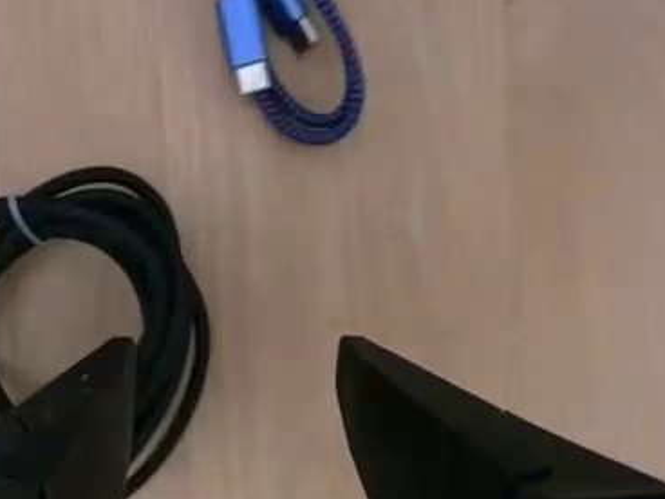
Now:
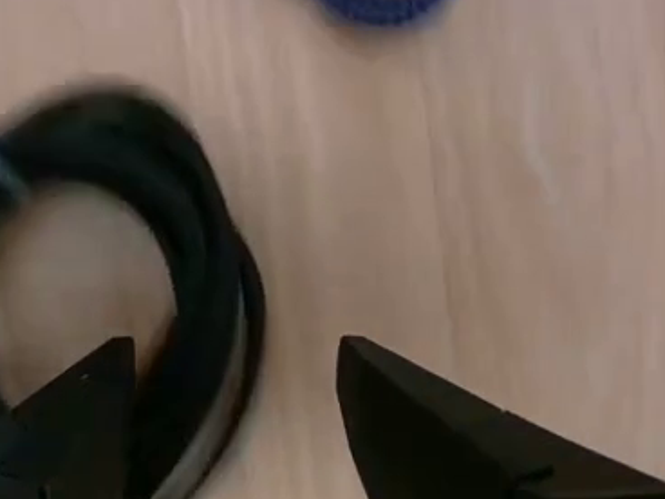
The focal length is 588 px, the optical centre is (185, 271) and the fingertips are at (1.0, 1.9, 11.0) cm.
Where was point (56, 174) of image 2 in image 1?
[61, 236]
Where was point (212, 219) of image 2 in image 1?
[174, 273]
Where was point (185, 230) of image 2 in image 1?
[153, 281]
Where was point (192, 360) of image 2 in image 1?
[152, 375]
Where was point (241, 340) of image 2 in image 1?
[190, 362]
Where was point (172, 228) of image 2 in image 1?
[144, 279]
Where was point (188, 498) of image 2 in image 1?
[143, 482]
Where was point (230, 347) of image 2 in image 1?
[183, 366]
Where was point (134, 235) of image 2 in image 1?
[115, 282]
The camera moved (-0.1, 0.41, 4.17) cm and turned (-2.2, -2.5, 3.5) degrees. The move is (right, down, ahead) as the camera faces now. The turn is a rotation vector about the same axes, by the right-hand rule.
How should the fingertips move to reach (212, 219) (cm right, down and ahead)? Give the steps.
Same point in image 1: (174, 273)
Lens distortion: small
Without the rotation = (174, 273) rotated by (2.2, 2.5, -3.5) degrees = (199, 250)
Disparity in y = 250 − 219 = 31 px
Pixels from centre = 250 − 271 = -21 px
Depth = (focal length × move down − pixels from centre × move ahead) ÷ disparity = (588 × 0.41 − (-21) × 4.17) ÷ 31 = (241.08 − (-87.57)) ÷ 31 = 328.65 ÷ 31 = 10.6 cm
Right of the camera = (x − centre x) × depth ÷ focal length = (212 − 185) × 10.6 ÷ 588 = 0.5 cm
Down from the camera = (y − centre y) × depth ÷ focal length = (219 − 271) × 10.6 ÷ 588 = -0.9 cm
From the fingertips = (right, down, depth) − fingertips = (0.5, -0.9, 10.6) − (1.0, 1.9, 11.0) = (-0.5, -2.8, -0.4) cm
Would the fingertips close on that exact spot? no
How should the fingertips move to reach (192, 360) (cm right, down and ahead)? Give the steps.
Same point in image 1: (152, 375)
Lens distortion: small
Without the rotation = (152, 375) rotated by (2.2, 2.5, -3.5) degrees = (183, 353)
Disparity in x = 183 − 192 = -9 px, too small to triangulate
Depth by eye ≈ 11.4 cm
Right of the camera = (x − centre x) × depth ÷ focal length = (192 − 185) × 11.4 ÷ 588 = 0.1 cm
Down from the camera = (y − centre y) × depth ÷ focal length = (360 − 271) × 11.4 ÷ 588 = 1.7 cm
From the fingertips = (right, down, depth) − fingertips = (0.1, 1.7, 11.4) − (1.0, 1.9, 11.0) = (-0.9, -0.2, 0.4) cm
Would the fingertips close on that exact spot? yes
